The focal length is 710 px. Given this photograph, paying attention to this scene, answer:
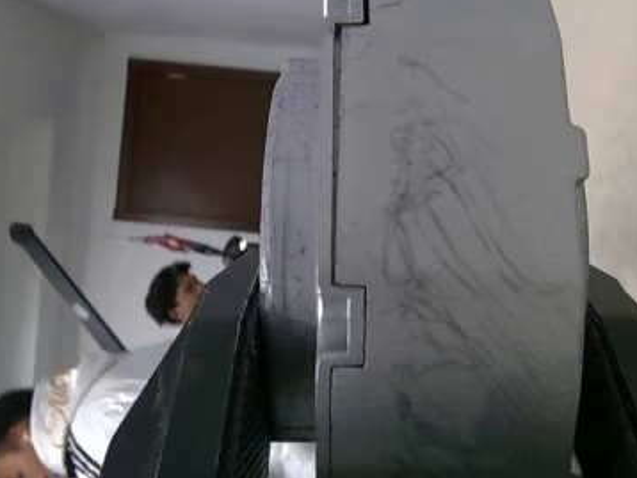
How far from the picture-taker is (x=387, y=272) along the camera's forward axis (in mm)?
69

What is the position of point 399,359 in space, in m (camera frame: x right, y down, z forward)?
(0.008, 0.011, 0.069)

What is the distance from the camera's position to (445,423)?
0.232ft

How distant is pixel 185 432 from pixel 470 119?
0.136 feet

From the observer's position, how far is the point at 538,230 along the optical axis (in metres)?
0.070

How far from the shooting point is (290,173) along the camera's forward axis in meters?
0.081

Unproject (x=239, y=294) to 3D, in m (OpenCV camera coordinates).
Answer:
(-0.009, 0.006, 0.084)

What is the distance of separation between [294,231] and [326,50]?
20 millimetres

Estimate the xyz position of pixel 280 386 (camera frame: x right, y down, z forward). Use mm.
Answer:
(-4, 16, 81)

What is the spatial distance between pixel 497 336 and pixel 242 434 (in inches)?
1.03

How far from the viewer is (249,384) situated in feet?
0.245

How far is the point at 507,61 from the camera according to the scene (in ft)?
0.247

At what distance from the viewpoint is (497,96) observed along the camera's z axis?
7.4 cm

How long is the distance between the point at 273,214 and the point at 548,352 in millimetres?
32

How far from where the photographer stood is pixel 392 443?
7.2 centimetres

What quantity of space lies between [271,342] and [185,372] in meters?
0.011

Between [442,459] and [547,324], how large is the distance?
0.017m

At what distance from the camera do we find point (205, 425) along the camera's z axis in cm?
6.8
